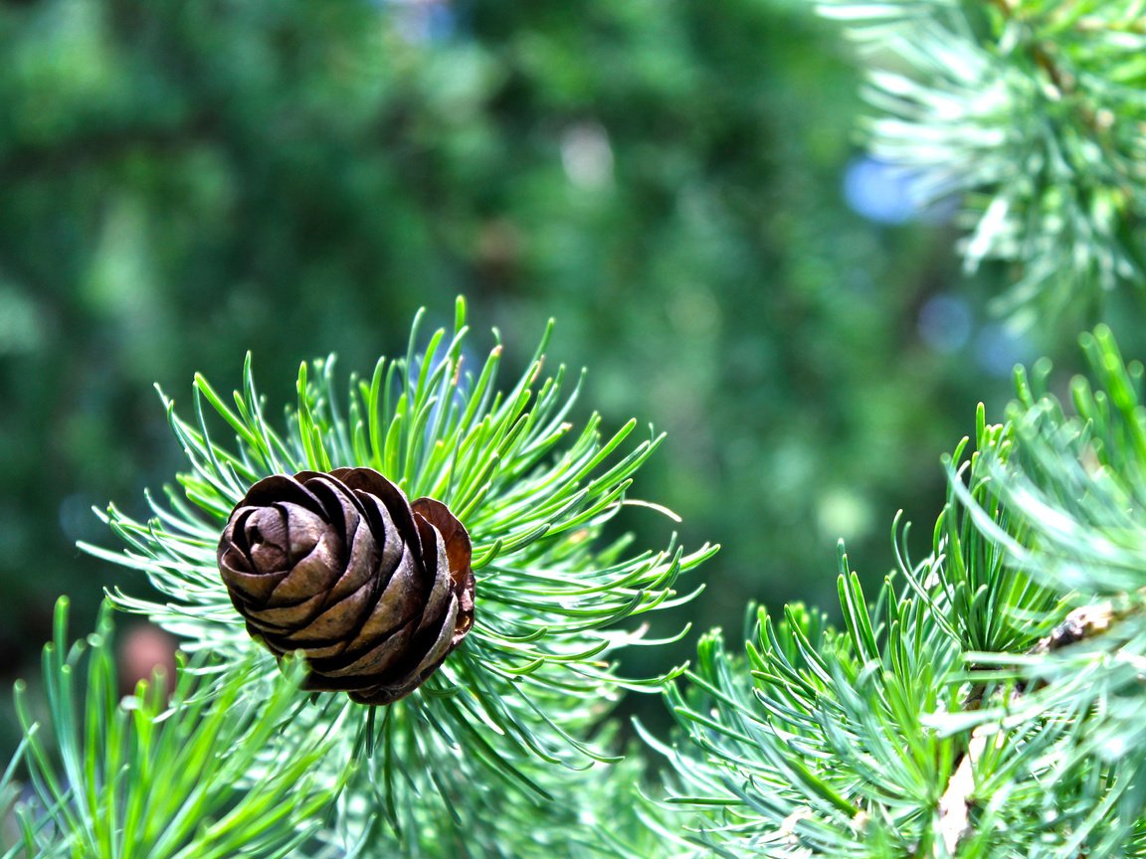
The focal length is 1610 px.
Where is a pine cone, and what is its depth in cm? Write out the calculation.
Position in the image: (349, 579)
Opposite edges: (233, 512), (460, 640)
Span in pixels = sqrt((460 - 233)**2 + (640 - 512)**2) = 261 px
Physical span ~ 2.8 cm
Depth = focal length * physical span / span in pixels = 1610 * 2.8 / 261 = 17.3 cm
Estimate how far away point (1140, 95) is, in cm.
23.4
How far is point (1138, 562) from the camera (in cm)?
14.2
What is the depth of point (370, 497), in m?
0.176
